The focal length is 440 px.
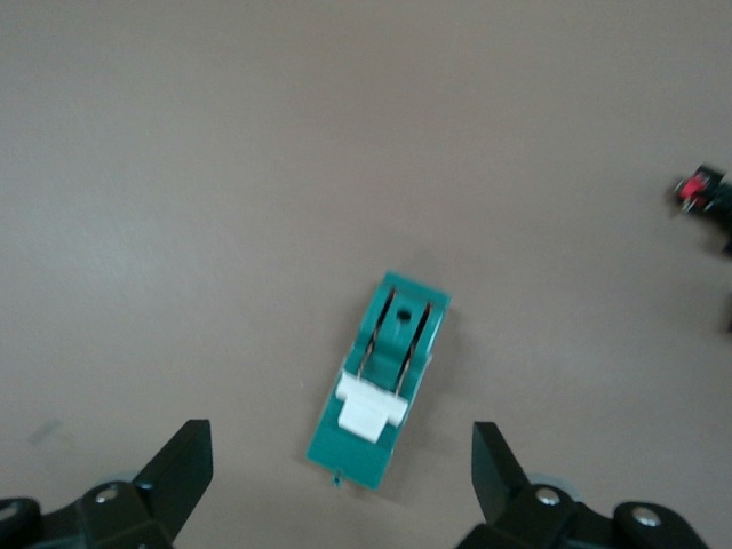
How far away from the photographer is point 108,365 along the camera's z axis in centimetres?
28.5

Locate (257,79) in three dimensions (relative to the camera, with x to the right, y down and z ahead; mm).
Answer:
(-90, -162, 356)

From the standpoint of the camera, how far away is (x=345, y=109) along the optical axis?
1.135 ft

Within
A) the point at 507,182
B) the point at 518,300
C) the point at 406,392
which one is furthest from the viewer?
the point at 507,182

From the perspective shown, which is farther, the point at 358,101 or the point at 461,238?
the point at 358,101

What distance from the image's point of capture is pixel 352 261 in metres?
0.306

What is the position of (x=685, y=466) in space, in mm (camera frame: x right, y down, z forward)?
(189, 112, 263)

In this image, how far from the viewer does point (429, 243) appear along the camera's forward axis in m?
0.310

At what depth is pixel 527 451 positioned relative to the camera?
0.266m

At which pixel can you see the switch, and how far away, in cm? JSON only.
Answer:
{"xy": [382, 363], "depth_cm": 24.9}

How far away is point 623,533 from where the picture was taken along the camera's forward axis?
0.092 m

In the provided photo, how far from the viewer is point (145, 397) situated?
0.915 ft

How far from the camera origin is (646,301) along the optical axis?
0.295 m

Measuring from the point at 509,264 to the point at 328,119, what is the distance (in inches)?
6.91

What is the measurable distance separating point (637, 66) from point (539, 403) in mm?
285

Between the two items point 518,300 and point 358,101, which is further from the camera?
point 358,101

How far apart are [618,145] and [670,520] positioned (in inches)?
12.19

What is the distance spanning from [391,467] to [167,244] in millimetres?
213
